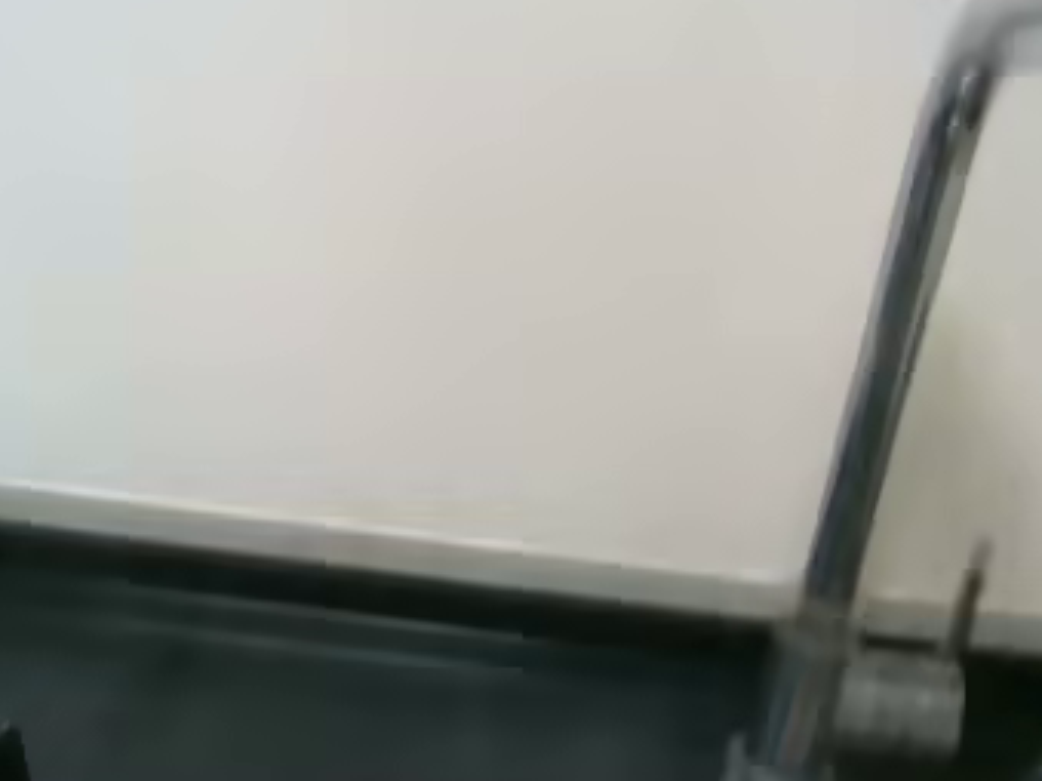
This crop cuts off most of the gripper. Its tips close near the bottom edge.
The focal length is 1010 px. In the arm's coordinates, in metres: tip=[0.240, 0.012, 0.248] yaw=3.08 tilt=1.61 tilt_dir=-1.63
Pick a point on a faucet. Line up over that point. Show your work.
Faucet: pixel (880, 428)
Going straight down, the gripper lands: below the picture
Offset right in the picture ≈ 0.147 m
Offset up in the picture ≈ 0.293 m
Picture right, in the arm's axes = (cos(yaw), sin(yaw)) = (cos(3.08), sin(3.08)) = (-0.998, 0.062)
Picture up, in the arm's axes = (-sin(yaw), cos(yaw)) = (-0.062, -0.998)
Move = offset right · picture right + offset up · picture up = 0.147 · (-0.998, 0.062) + 0.293 · (-0.062, -0.998) = (-0.165, -0.283) m
Target = tip + move = (0.240, 0.012) + (-0.165, -0.283) = (0.075, -0.271) m
Length of the move = √((-0.165)² + (-0.283)²) = 0.328 m
Lined up already (within 0.02 m)? 0.328 ≥ 0.02, so no
